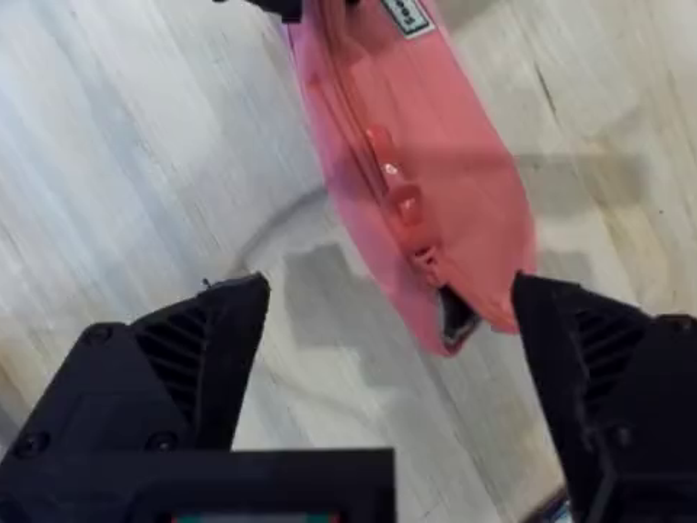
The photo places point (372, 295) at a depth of 33.5 cm.
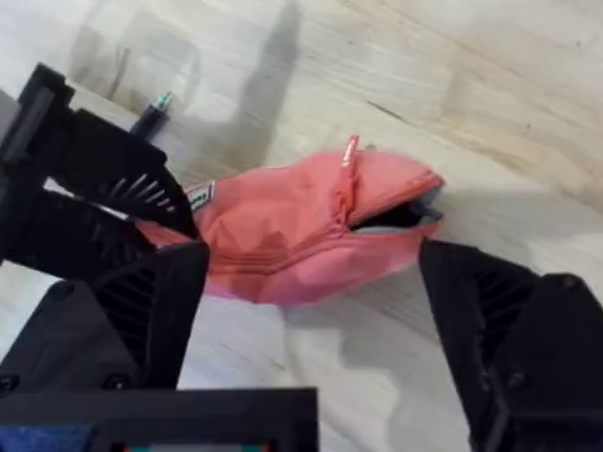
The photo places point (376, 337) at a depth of 34.4 cm.
